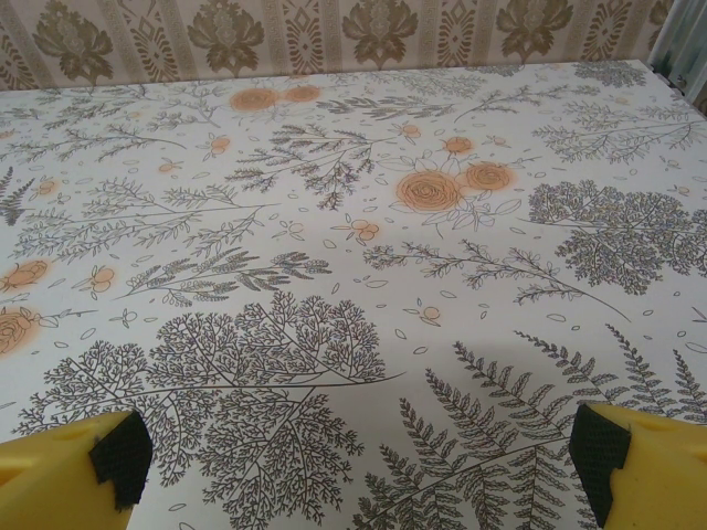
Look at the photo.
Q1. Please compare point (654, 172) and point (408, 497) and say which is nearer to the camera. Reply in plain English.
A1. Looks like point (408, 497).

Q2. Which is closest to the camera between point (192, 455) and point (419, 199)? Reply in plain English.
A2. That would be point (192, 455).

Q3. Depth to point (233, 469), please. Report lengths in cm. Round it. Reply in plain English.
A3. Maybe 16 centimetres.

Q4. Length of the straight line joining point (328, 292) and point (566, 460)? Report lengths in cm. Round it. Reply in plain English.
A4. About 13 centimetres apart.

